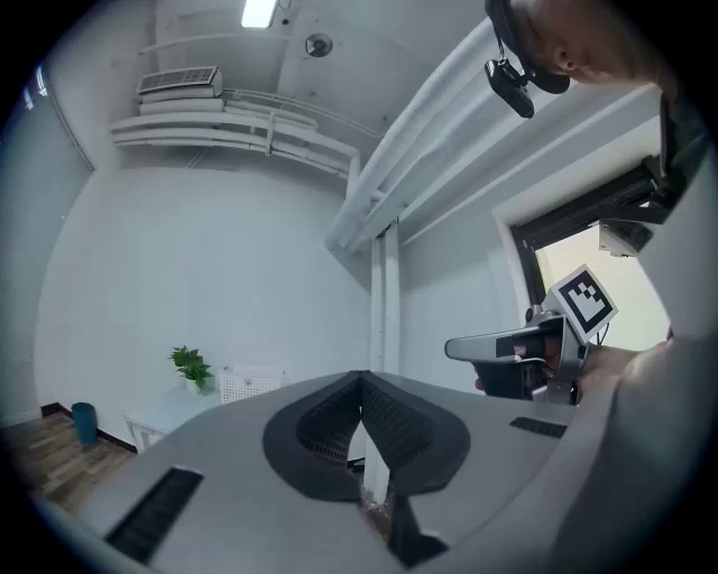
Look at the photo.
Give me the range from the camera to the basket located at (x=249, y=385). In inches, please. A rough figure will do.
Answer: 28 inches
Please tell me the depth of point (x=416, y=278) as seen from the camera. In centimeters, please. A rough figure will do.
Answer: 115 centimeters
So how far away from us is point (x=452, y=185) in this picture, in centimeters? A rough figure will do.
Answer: 83 centimeters
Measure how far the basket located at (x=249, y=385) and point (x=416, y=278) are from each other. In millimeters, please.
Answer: 1202 millimeters
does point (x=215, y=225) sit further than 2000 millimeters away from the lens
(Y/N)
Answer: N
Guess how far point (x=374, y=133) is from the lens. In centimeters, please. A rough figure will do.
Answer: 135 centimeters
